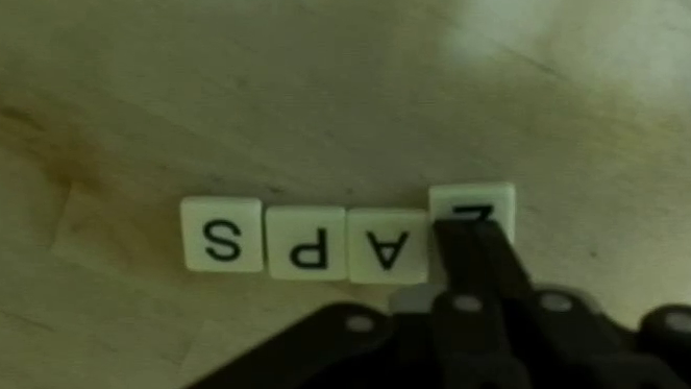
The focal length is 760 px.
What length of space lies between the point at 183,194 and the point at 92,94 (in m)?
0.030

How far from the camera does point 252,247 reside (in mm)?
179

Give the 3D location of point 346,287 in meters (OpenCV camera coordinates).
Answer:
(0.000, 0.023, 0.188)

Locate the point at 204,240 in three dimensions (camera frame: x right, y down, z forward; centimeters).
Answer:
(-3.3, 1.1, 17.8)

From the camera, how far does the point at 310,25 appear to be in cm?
15.6

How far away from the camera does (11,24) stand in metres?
0.158

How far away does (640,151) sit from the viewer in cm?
16.7

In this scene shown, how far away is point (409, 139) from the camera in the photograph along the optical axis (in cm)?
16.7

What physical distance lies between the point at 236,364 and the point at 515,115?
0.283ft

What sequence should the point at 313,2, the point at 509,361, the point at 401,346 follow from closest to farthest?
the point at 509,361 → the point at 401,346 → the point at 313,2

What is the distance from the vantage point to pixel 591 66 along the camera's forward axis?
6.22 inches

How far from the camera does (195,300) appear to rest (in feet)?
0.628

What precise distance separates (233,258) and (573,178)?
0.080 meters

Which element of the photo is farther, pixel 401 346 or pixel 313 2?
pixel 313 2

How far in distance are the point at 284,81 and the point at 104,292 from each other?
74mm

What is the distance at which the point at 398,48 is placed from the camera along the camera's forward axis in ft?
0.517

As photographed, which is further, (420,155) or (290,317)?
(290,317)

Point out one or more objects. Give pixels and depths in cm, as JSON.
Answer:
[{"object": "end block", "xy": [470, 198], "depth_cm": 17.2}, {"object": "table", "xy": [641, 45], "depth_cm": 15.5}]
